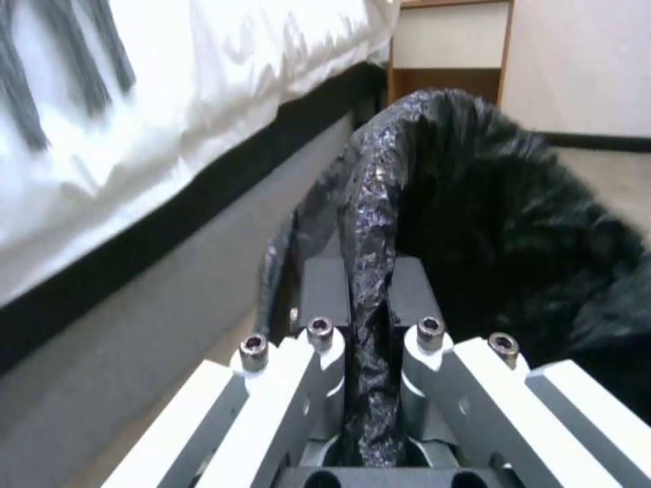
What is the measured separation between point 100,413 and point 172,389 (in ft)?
0.377

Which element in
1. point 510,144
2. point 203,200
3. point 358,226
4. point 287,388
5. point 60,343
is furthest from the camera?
point 203,200

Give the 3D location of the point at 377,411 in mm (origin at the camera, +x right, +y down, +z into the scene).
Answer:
(14, 35, 94)

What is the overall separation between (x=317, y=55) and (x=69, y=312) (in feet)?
2.004

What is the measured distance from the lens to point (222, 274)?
0.631m

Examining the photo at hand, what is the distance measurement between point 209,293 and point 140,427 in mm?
191

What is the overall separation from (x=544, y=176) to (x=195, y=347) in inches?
22.73

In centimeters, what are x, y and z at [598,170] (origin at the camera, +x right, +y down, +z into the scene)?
(97.0, -21.1, 118.7)

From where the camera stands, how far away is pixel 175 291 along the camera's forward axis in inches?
21.51

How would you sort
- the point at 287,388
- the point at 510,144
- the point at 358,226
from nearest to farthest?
the point at 287,388
the point at 358,226
the point at 510,144

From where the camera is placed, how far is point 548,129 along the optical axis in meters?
1.367

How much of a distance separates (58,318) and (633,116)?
1.751 meters

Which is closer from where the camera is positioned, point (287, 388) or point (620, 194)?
point (287, 388)

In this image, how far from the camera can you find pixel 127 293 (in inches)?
18.52

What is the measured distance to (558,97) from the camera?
132.3 cm

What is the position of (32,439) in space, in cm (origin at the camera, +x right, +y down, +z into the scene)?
(-36.6, 17.7, 41.0)

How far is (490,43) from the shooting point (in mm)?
1081

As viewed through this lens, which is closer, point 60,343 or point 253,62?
point 60,343

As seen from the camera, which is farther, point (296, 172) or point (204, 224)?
point (296, 172)

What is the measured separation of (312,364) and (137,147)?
1.198 feet

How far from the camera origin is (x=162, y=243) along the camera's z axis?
49.5cm

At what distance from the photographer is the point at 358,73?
3.631ft

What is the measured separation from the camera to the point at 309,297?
0.350 feet
